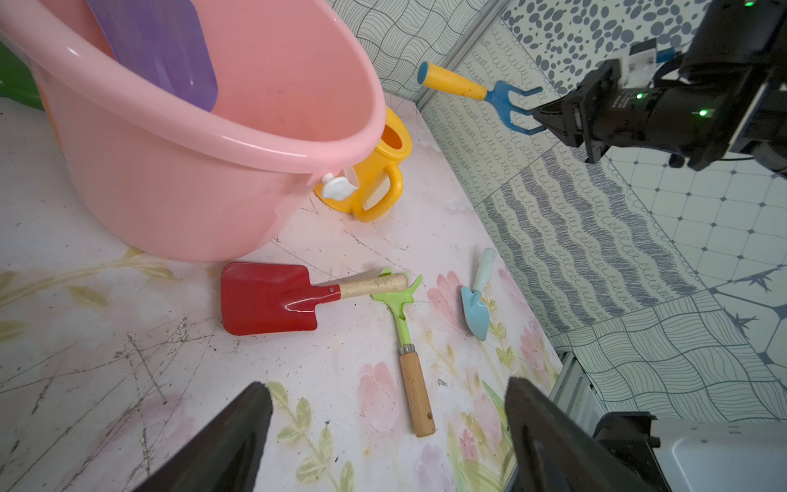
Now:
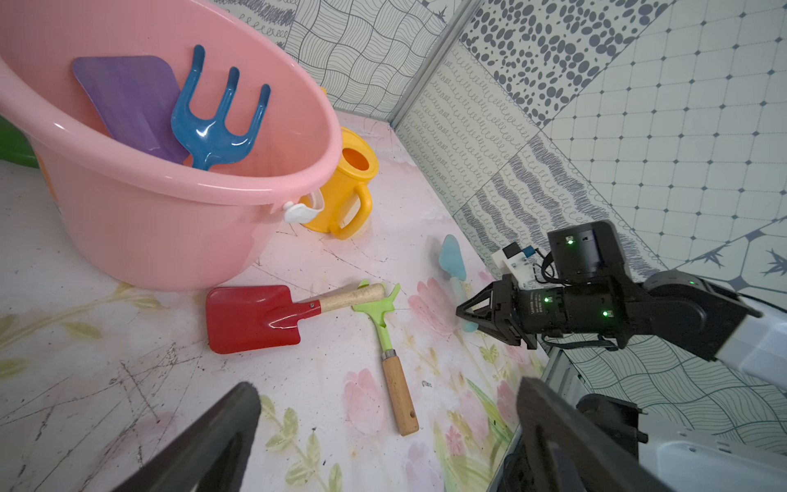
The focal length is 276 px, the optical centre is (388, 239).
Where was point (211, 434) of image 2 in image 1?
on the gripper
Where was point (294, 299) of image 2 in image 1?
[312, 281]
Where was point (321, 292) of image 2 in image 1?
[340, 276]
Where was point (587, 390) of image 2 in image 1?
[598, 402]
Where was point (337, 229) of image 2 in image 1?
[361, 210]
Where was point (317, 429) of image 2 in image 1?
[331, 423]
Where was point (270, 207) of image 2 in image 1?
[308, 177]
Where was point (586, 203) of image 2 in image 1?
[623, 208]
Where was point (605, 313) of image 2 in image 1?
moved
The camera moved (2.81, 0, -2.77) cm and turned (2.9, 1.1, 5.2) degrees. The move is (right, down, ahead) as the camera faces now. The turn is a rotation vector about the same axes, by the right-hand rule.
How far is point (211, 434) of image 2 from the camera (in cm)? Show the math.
In image 1: it moves with the camera, so can't triangulate
Estimated depth ≈ 7.3 cm
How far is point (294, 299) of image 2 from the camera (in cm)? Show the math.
In image 1: (312, 281)
Lens distortion: small
Corrected for the turn = (312, 281) rotated by (-2.9, -1.1, -5.2) degrees = (310, 303)
Shift in x = 310 − 294 = 16 px
Pixels from centre = 310 − 388 = -78 px
Depth = (focal length × move right − pixels from centre × move ahead) ÷ shift = (276 × 2.81 − (-78) × (-2.77)) ÷ 16 = (775.56 − 216.06) ÷ 16 = 559.5 ÷ 16 = 35.0 cm
